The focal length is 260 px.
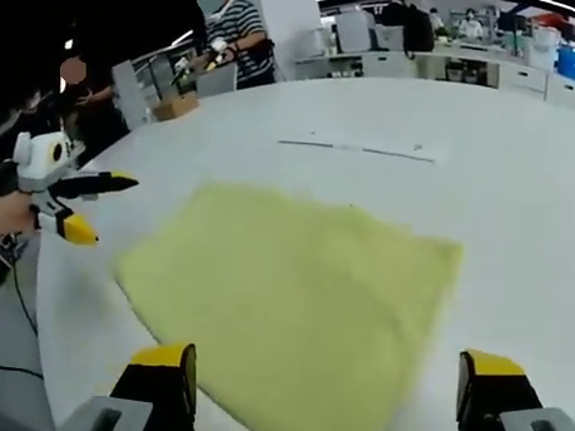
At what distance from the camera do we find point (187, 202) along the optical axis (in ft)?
1.321

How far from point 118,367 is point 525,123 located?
76.9 centimetres

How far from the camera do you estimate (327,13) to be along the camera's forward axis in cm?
444.9

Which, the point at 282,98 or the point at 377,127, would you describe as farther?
the point at 282,98

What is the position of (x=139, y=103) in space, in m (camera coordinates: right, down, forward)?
(-3.223, -2.374, 4.672)

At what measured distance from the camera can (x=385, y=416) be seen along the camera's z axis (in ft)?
0.389

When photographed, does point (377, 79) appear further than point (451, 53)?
No

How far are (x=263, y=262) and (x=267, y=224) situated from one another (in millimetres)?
59

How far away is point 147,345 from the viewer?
0.208 meters

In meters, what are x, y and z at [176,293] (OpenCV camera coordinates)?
(-0.117, 0.079, 0.250)

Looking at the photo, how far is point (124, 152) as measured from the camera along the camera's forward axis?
3.257 ft

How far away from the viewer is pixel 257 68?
1.478m

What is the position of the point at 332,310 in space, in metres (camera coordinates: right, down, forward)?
(0.032, 0.071, 0.186)

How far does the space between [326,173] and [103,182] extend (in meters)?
0.317

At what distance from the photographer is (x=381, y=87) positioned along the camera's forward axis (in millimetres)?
708

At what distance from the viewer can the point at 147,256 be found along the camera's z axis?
0.313 metres

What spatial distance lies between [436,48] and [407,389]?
2.870 metres

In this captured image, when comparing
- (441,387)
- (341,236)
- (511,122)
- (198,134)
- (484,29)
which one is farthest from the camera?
(484,29)

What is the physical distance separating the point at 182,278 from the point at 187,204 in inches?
6.37

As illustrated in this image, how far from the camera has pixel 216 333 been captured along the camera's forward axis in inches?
8.00

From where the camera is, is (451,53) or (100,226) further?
(451,53)

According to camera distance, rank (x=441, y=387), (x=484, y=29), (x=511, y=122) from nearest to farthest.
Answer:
(x=441, y=387) < (x=511, y=122) < (x=484, y=29)

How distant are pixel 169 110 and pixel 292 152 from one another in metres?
1.082
